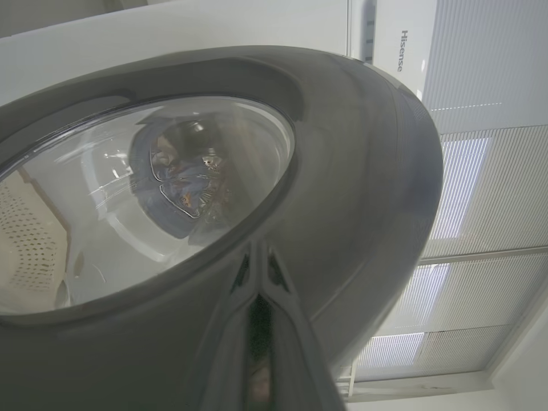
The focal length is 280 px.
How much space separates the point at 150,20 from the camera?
361 millimetres

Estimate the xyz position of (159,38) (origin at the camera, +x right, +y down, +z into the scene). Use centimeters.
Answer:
(-15.9, -23.2, 37.3)

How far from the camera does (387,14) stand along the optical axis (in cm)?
35.6

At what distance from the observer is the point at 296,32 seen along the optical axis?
365 mm

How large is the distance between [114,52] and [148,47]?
0.053m

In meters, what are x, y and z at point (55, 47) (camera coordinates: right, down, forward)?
(-0.316, -0.230, 0.377)

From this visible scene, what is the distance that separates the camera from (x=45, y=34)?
1.208 feet

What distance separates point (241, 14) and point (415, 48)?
0.243 metres

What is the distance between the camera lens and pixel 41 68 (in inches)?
15.46

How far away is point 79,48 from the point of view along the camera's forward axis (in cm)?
37.8

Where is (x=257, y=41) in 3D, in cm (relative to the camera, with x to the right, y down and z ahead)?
(-2.2, -22.1, 36.8)

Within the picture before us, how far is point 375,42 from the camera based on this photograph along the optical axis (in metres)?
0.374

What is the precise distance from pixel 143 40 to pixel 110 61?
0.199 ft

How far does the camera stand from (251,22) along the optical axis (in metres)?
0.359

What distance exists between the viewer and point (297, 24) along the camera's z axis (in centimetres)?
35.9
